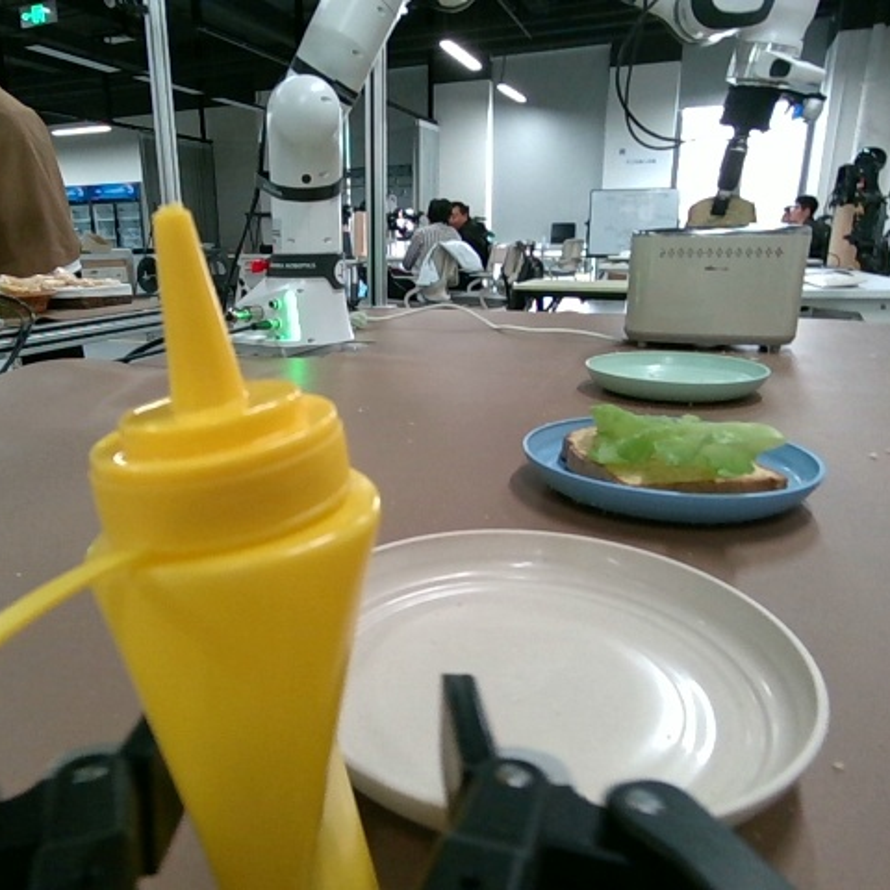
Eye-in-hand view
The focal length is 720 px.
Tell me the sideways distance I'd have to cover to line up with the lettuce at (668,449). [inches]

I'd say 8.0 inches right.

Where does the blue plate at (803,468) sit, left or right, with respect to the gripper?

Looks like right.

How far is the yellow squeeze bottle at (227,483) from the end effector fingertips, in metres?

About 0.095 metres from the yellow squeeze bottle at (227,483).

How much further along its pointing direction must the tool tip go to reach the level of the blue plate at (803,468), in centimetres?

31.6 centimetres or so.

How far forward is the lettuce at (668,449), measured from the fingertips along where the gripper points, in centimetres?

29.6 centimetres more.

